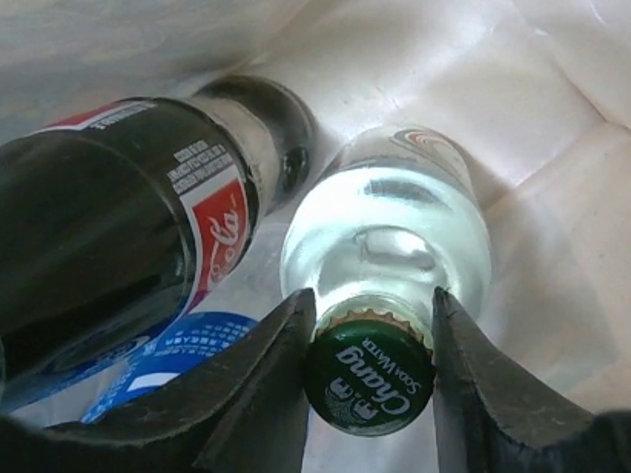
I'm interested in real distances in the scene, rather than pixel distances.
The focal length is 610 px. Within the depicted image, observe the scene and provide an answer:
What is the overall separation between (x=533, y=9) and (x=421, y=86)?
2.92 inches

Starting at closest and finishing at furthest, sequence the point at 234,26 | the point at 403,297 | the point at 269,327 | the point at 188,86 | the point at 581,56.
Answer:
the point at 269,327
the point at 403,297
the point at 581,56
the point at 234,26
the point at 188,86

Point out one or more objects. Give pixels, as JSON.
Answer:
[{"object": "clear green-capped glass bottle", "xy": [383, 241]}]

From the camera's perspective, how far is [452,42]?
251mm

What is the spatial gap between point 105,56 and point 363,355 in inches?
4.62

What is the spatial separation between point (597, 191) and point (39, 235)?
0.578 feet

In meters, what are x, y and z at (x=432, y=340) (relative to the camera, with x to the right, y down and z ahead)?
(0.025, 0.022, 0.125)

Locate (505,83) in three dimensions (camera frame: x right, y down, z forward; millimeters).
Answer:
(82, -66, 252)

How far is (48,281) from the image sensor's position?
4.46 inches

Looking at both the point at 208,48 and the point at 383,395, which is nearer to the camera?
the point at 383,395

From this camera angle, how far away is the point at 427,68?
25.8cm

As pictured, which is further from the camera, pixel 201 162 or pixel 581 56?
pixel 581 56

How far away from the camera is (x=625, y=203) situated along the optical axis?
0.18 metres

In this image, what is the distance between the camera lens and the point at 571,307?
155 mm

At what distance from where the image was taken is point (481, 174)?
0.880ft

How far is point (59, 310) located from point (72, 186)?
0.03 m

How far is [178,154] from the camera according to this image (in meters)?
0.15

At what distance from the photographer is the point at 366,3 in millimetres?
253
